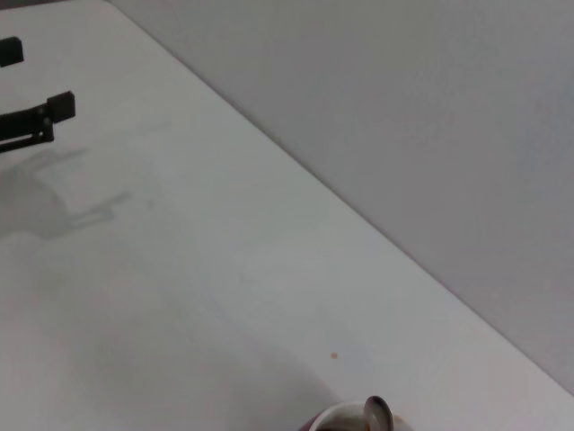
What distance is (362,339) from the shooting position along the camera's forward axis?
0.46m

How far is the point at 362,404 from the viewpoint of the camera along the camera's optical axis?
321mm

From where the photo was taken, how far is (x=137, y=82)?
0.62 meters

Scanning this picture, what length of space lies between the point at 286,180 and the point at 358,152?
0.09 meters

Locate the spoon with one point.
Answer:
(378, 415)

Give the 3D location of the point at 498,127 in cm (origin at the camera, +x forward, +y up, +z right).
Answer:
(40.6, 6.6, 15.7)

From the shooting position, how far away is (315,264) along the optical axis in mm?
506

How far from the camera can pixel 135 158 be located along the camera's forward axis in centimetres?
53.9

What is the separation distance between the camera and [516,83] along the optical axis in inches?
14.99

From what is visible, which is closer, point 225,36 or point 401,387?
point 401,387

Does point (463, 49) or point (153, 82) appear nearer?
point (463, 49)

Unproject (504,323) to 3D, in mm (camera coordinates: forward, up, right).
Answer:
(496, -98, 198)

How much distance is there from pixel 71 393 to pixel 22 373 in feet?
0.12

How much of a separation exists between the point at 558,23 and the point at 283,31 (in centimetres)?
24.8

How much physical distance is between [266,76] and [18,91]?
25.3cm

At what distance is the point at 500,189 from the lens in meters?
0.43

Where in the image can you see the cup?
(332, 420)

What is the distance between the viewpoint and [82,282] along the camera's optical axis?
430 millimetres
